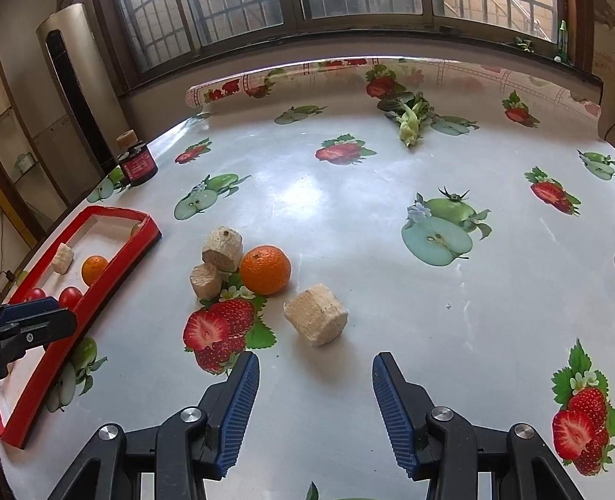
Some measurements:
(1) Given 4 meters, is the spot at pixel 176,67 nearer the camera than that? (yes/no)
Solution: yes
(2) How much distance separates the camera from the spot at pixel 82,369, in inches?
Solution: about 7.4 inches
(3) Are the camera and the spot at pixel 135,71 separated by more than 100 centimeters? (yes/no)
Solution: yes
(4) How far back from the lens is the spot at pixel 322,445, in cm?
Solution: about 13.2 centimeters
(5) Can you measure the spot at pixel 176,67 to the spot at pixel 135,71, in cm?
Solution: about 44.5 centimeters
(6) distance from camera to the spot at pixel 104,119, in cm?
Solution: about 144.3 centimeters
